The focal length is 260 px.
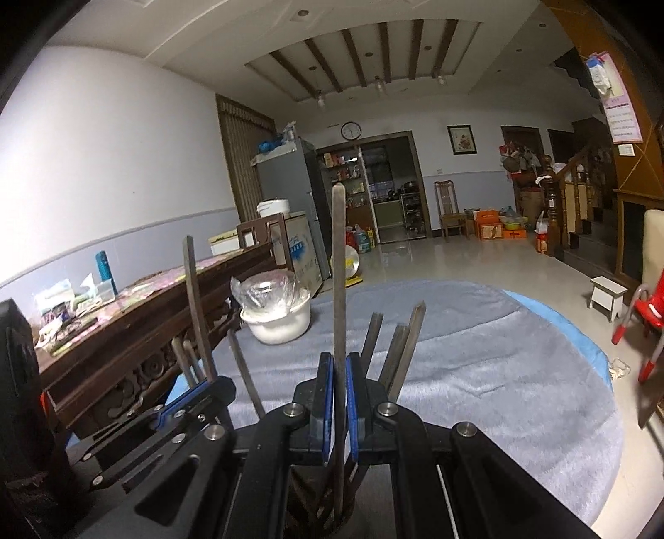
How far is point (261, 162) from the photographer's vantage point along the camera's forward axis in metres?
2.826

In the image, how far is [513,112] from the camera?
10.340 ft

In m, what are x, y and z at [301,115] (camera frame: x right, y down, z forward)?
(-0.621, -3.196, 3.764)

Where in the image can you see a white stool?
(608, 297)

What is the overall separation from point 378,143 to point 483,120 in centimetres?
220.2

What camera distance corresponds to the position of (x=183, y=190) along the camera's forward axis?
1.736m

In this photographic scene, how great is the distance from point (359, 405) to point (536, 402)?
341mm

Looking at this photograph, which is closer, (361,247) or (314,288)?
(314,288)

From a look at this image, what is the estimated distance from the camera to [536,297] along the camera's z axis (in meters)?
1.619

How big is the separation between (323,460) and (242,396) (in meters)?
0.424

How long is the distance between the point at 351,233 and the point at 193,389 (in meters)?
4.336

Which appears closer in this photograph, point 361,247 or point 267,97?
point 267,97

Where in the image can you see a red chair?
(648, 315)

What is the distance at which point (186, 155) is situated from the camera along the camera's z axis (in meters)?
1.743

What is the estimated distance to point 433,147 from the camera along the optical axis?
3900 mm

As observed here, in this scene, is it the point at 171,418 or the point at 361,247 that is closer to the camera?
the point at 171,418

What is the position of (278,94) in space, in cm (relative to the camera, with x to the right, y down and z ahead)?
(-84.2, -287.6, 280.0)

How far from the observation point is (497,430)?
0.796ft

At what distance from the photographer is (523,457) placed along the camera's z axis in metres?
0.189
